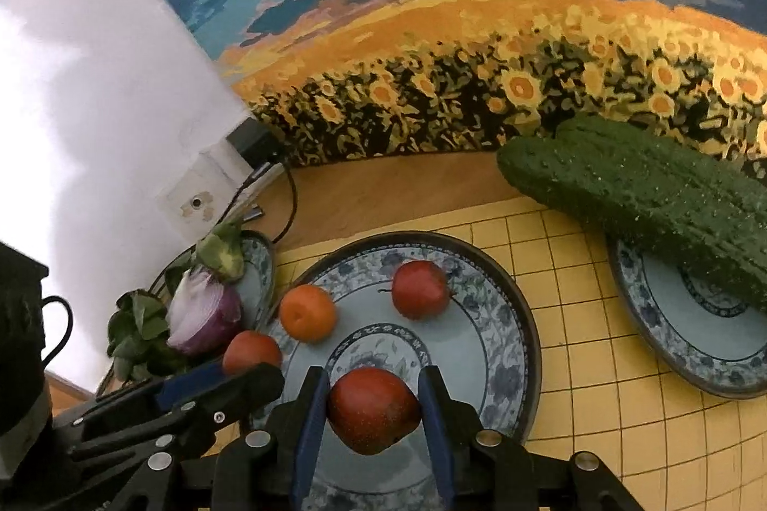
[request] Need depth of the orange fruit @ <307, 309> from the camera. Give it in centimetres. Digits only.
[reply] 18.7
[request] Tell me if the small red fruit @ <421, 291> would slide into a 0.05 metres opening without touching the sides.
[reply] Yes
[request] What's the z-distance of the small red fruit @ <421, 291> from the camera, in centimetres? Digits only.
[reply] 16.1
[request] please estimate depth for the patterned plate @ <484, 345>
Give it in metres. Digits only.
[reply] 0.156
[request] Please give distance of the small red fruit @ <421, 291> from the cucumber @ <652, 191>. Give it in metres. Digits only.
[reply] 0.124
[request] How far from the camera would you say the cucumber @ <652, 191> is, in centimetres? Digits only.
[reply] 10.4
